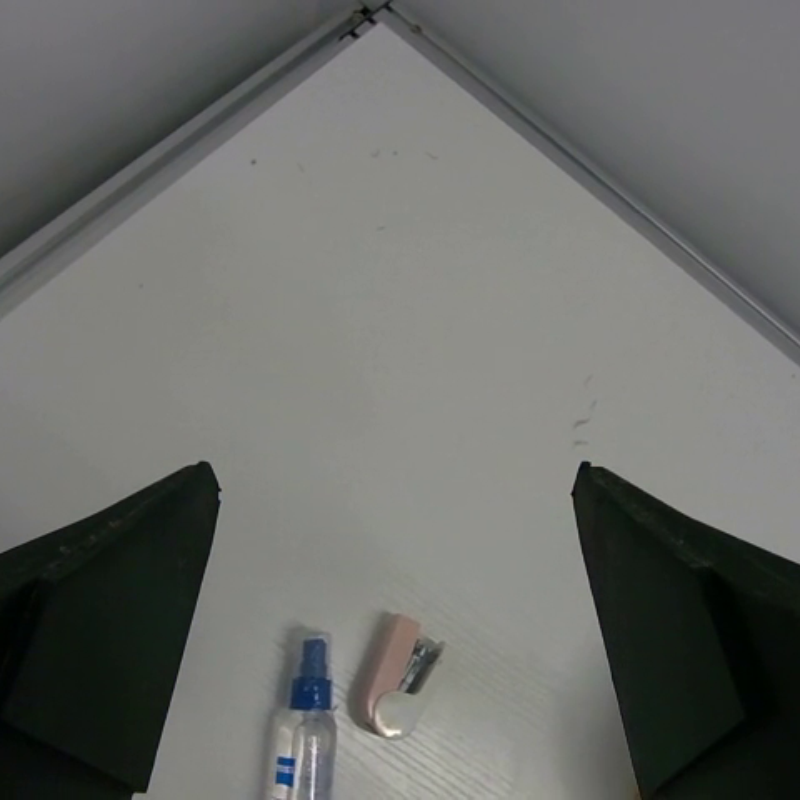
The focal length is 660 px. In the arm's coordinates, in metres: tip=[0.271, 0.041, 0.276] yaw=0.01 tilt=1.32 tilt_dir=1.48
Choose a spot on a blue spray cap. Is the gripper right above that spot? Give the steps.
Blue spray cap: at (310, 687)
Where the gripper would land: (236, 614)
Error right in the image ≈ 0.041 m
Error up in the image ≈ -0.039 m
Image right, in the arm's axes = (cos(yaw), sin(yaw)) = (cos(0.01), sin(0.01)) = (1.000, 0.010)
Image up, in the arm's axes = (-sin(yaw), cos(yaw)) = (-0.010, 1.000)
Move = error right · image right + error up · image up = 0.041 · (1.000, 0.010) + (-0.039) · (-0.010, 1.000) = (0.041, -0.039) m
Goal = tip + move = (0.271, 0.041) + (0.041, -0.039) = (0.312, 0.002) m
Length of the move = √(0.041² + (-0.039)²) = 0.057 m
Lined up (within 0.02 m)? 0.057 ≥ 0.02, so no
